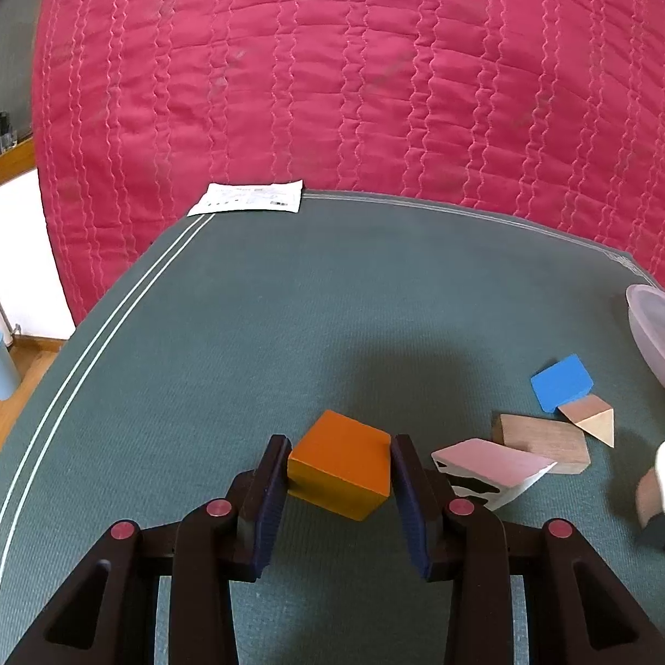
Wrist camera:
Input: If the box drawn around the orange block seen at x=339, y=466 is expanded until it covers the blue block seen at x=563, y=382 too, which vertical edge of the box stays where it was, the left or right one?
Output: left
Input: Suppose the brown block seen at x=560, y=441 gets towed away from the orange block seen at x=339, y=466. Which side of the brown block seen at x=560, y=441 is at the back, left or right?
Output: left
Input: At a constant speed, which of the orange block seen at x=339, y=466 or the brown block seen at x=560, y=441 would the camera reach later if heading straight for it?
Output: the brown block
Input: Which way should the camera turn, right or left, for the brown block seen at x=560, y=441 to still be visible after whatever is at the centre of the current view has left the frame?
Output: right
